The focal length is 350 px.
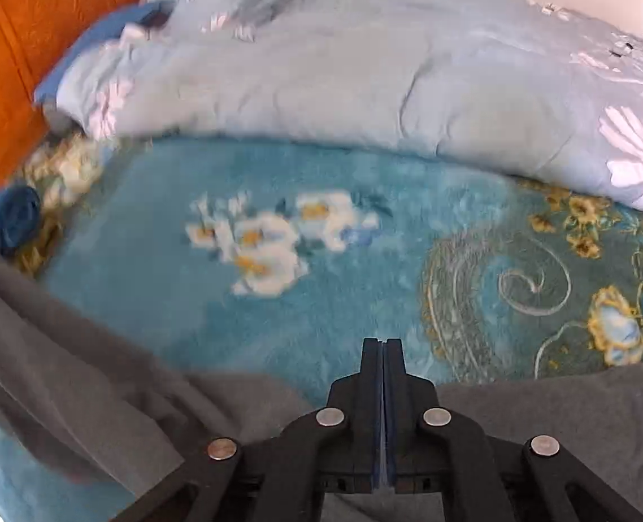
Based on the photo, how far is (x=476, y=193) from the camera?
359 mm

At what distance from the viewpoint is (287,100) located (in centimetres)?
43.8

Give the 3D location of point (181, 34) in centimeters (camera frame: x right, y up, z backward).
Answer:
(-35.6, 52.3, -64.6)

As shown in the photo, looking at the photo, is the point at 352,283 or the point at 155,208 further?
the point at 155,208

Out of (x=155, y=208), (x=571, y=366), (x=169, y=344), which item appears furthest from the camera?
(x=155, y=208)

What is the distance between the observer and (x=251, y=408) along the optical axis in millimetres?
249

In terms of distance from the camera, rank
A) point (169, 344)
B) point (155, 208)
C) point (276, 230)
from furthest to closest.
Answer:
point (155, 208) → point (276, 230) → point (169, 344)

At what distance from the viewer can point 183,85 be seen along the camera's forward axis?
1.718ft

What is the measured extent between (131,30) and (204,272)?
29.50 inches

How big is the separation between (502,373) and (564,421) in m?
0.071

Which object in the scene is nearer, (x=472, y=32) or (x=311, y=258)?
(x=311, y=258)

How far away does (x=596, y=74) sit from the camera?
1.272ft

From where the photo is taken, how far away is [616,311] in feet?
0.812

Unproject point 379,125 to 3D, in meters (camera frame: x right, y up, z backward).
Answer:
(0.068, 0.166, -0.399)

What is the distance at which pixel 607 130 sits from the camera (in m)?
0.312

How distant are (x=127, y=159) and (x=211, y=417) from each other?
47.8 cm

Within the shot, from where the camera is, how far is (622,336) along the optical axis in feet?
0.762

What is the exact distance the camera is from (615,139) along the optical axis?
0.303 meters

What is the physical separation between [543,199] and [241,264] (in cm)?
34.8

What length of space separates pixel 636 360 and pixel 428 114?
1.193 ft

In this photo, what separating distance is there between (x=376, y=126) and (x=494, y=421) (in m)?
0.348

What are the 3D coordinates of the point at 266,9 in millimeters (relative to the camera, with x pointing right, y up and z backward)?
(-177, 669, -748)

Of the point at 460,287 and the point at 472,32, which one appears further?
the point at 472,32
